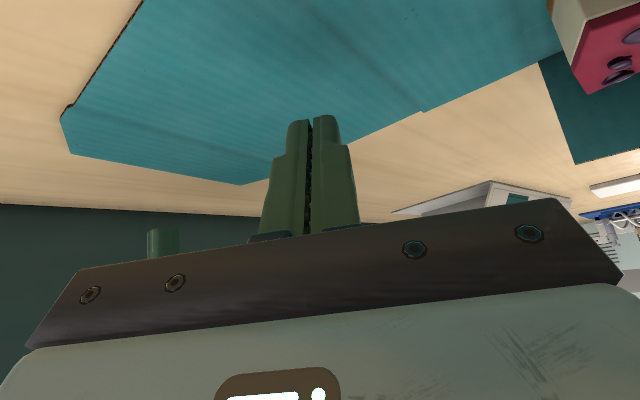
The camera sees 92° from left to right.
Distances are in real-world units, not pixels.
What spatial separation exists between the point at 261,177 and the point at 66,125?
0.161 meters

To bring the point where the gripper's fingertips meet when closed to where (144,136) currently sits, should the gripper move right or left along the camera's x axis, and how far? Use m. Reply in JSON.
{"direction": "left", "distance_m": 0.117}

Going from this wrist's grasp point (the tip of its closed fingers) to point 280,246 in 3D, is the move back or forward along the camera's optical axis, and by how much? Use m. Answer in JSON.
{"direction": "back", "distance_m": 0.082}

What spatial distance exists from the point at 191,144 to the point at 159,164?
0.047 meters

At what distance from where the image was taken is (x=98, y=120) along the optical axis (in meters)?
0.187

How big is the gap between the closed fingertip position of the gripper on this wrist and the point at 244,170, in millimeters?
159

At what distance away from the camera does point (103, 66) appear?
0.479ft

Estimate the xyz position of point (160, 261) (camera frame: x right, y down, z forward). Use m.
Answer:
(-0.037, 0.014, 0.073)

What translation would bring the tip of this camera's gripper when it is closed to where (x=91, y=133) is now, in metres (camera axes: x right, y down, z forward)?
(-0.145, -0.012, 0.049)

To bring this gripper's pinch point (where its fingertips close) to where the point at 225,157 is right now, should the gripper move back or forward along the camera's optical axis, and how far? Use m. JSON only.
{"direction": "forward", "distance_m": 0.110}

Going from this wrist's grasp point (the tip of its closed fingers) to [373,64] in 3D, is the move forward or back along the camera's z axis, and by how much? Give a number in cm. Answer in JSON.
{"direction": "forward", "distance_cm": 2.1}

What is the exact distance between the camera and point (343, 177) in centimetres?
10.3

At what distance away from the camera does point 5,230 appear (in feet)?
0.973

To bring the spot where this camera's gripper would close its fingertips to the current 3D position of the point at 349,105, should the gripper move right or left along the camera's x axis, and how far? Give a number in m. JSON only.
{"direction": "right", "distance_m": 0.022}

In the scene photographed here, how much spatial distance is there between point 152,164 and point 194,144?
0.051 meters

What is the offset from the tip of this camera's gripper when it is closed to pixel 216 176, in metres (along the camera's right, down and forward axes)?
(-0.097, 0.008, 0.149)

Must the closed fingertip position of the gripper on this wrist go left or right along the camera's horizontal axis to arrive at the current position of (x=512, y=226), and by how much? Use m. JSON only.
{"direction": "right", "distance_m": 0.039}

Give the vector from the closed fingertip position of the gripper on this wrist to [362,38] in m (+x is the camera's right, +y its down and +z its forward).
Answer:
(0.023, -0.048, 0.001)

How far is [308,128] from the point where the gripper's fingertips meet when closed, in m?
0.014

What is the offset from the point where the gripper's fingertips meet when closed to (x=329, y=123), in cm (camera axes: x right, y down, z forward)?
(0.6, -0.2, -1.6)
